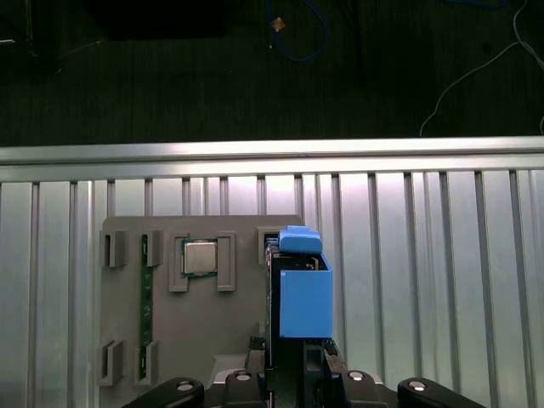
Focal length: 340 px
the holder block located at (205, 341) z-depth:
335 mm
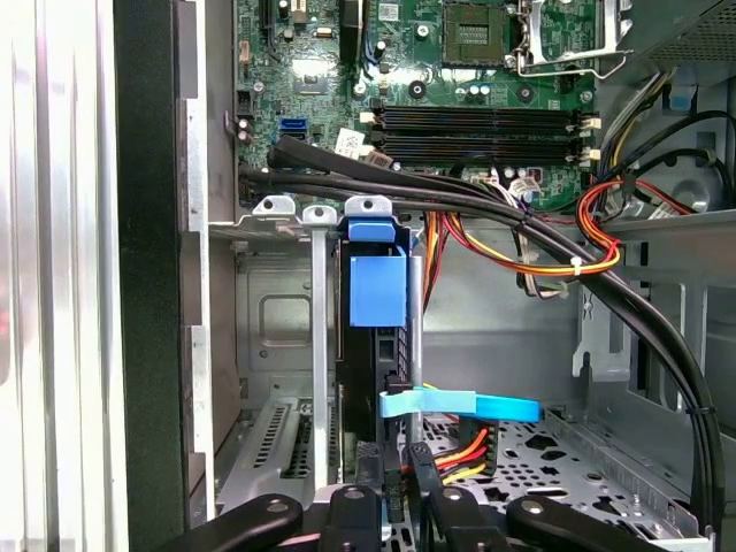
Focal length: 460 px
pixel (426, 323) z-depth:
331 mm
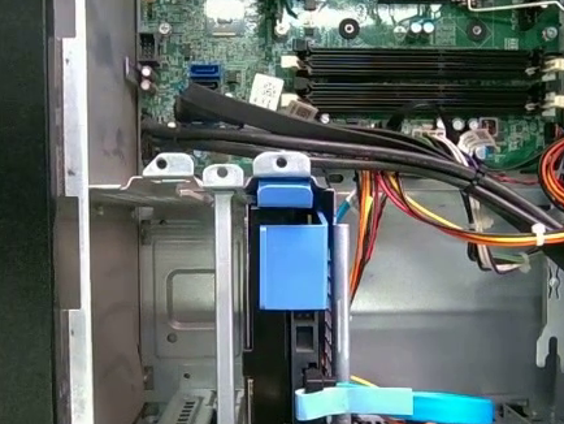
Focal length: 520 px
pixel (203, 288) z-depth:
310 mm
